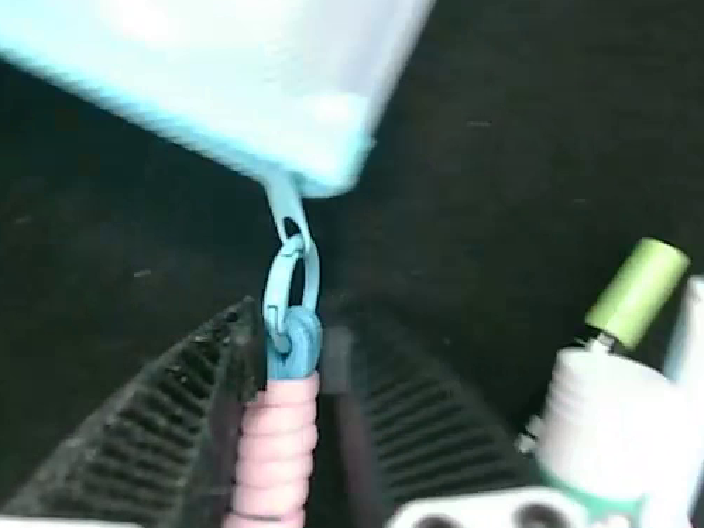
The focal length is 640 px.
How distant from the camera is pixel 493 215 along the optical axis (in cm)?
15.2

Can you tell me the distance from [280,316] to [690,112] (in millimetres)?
115

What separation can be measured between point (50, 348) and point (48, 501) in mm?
52

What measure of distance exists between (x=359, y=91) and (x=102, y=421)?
8.8 cm

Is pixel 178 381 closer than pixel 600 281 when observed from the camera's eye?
Yes

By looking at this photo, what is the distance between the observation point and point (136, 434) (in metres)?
0.094

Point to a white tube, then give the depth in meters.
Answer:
[603, 420], 0.126 meters

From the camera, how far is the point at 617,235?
159 mm

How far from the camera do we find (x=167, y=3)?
0.441 ft

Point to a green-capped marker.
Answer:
(638, 291)

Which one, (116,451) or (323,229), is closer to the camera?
(116,451)

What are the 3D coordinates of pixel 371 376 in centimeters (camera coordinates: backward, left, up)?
(-11.0, -0.3, -1.9)

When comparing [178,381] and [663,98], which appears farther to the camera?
[663,98]

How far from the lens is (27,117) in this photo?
0.125 m

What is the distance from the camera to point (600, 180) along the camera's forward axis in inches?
6.22

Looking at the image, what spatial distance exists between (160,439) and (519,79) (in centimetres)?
11.3

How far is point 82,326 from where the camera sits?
0.424 ft

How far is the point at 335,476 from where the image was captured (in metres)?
0.143

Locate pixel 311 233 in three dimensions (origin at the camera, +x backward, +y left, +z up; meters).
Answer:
(-0.141, 0.009, 0.007)
